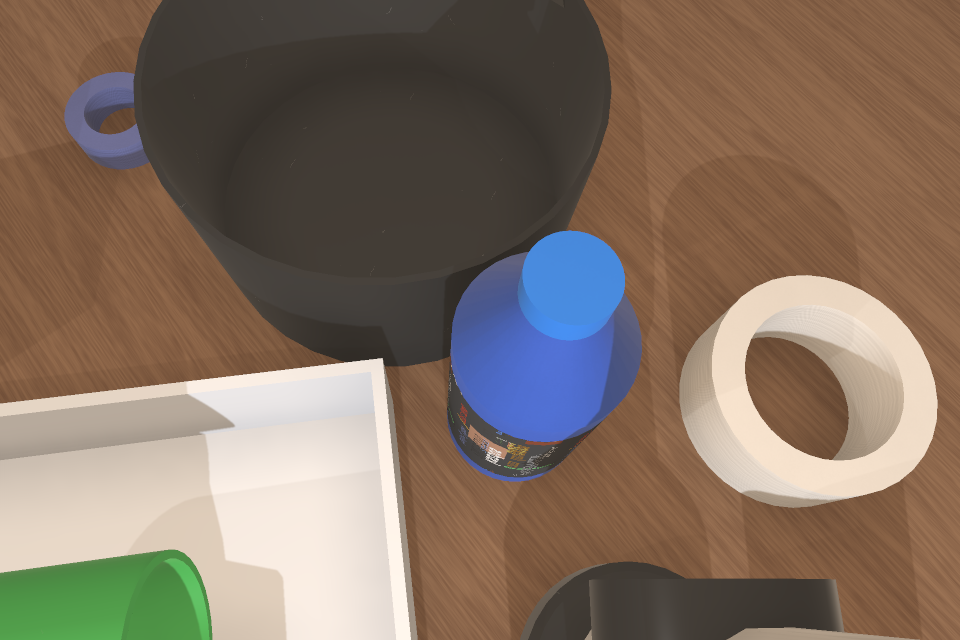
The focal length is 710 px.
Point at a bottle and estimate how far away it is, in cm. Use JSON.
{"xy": [540, 355], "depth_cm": 22.3}
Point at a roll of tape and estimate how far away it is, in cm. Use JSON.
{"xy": [862, 369], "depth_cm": 36.4}
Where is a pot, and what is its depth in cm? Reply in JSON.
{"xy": [371, 151], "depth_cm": 41.5}
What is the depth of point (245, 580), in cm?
33.1
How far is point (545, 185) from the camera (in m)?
0.41
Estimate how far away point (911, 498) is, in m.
0.36
